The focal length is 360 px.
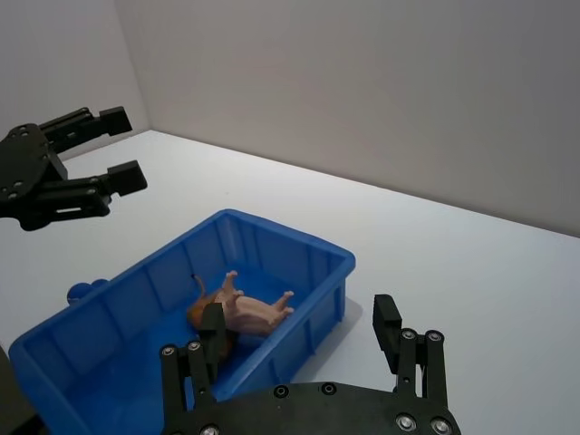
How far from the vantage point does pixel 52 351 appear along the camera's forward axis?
0.961ft

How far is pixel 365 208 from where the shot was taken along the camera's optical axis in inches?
20.27

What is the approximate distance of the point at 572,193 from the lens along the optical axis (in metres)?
0.41

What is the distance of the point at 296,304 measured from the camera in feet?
1.24

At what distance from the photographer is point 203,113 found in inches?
30.40

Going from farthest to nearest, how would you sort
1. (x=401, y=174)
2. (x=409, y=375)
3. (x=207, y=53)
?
(x=207, y=53), (x=401, y=174), (x=409, y=375)

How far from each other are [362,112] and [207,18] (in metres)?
0.34

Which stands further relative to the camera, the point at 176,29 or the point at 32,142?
the point at 176,29

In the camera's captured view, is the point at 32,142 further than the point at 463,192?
No

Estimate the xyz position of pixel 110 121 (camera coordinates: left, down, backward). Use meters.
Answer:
(0.136, -0.073, -0.270)

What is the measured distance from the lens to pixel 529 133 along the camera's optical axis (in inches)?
15.99

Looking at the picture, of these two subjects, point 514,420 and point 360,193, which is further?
point 360,193

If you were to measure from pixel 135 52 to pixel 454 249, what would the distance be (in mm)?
808

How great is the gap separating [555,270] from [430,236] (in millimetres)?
132

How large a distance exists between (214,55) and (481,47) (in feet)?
1.50

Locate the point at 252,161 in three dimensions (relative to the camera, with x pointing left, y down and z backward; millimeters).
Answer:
(69, -108, -687)

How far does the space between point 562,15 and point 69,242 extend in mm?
660

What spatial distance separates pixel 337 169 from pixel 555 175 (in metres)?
0.30

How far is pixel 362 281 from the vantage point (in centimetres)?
39.6

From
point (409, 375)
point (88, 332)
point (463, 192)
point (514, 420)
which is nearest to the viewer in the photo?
point (409, 375)

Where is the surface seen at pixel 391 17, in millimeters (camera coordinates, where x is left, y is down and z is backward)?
(-130, -252, -446)

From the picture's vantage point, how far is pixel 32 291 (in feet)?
1.44

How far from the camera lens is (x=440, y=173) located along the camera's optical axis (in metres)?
0.50
